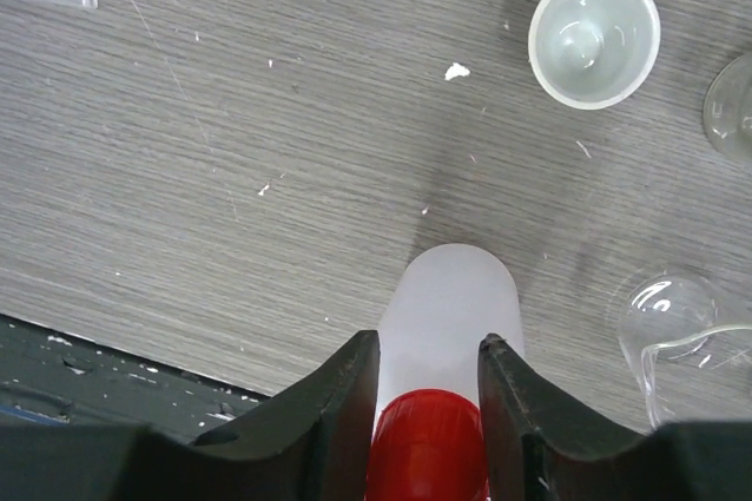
- Seen in the photo, is the tiny white cup at (594, 45) positioned left or right of the white squeeze bottle at (449, 304)?
= right
- To head to the white squeeze bottle at (449, 304), should the tiny white cup at (594, 45) move down or up in the image?
= down
